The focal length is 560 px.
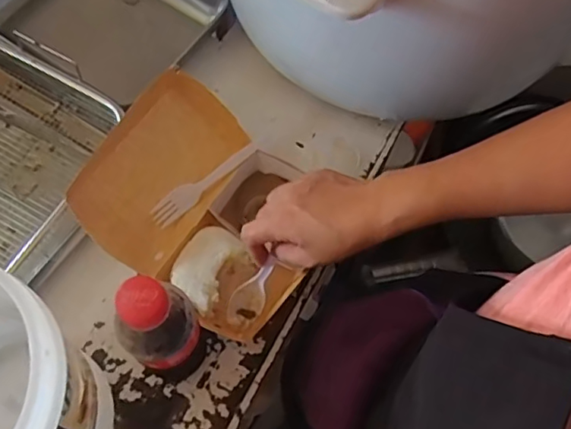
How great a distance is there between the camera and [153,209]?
54.1 cm

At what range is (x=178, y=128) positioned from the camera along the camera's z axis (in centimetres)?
56.7

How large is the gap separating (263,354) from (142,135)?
241 mm

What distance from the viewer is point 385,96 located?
22.51 inches

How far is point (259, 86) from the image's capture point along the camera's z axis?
62.3 centimetres

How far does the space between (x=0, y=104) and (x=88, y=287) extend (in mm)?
235

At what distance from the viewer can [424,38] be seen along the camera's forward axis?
474 millimetres

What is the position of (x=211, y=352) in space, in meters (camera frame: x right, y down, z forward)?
(-0.069, 0.128, 0.518)

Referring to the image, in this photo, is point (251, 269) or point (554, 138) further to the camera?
point (251, 269)

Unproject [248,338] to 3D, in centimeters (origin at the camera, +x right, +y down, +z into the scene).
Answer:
(-3.4, 11.4, 51.5)

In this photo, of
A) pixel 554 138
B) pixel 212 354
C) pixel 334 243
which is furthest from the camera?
pixel 212 354

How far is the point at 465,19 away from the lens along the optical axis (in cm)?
44.0

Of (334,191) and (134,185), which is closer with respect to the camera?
(334,191)

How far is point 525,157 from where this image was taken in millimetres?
377

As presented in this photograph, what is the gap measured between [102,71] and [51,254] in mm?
256

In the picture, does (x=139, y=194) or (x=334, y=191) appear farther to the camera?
(x=139, y=194)

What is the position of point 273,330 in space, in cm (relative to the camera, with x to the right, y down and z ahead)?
(-1.1, 11.0, 52.8)

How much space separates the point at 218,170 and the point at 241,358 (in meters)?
0.19

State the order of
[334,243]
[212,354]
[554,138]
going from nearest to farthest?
[554,138], [334,243], [212,354]

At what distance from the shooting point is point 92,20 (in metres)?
0.69

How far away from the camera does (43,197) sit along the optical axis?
0.56 metres

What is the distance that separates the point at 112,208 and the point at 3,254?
0.389ft

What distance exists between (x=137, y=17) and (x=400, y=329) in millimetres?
512
